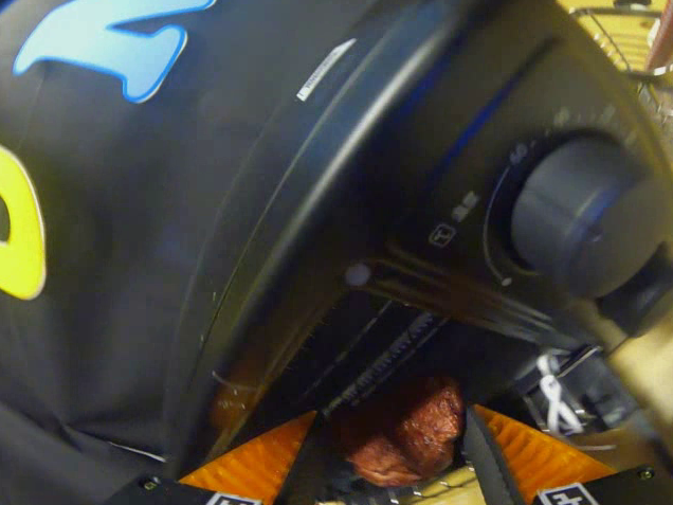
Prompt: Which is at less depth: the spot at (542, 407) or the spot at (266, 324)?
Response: the spot at (266, 324)

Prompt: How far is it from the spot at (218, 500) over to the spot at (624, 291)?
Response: 14.2 centimetres

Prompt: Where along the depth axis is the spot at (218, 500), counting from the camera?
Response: 6.3 centimetres

